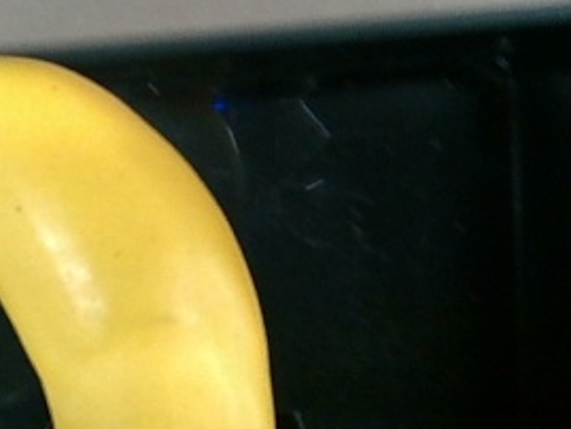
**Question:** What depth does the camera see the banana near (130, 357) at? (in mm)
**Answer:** 123 mm.

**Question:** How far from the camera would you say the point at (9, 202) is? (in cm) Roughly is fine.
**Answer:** 12 cm.

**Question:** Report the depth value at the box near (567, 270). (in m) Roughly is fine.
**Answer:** 0.26 m.

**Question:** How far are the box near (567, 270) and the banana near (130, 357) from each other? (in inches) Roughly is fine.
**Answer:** 7 in.

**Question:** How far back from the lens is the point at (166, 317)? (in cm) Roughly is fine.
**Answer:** 12 cm.

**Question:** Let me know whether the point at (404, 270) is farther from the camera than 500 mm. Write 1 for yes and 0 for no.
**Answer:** 0

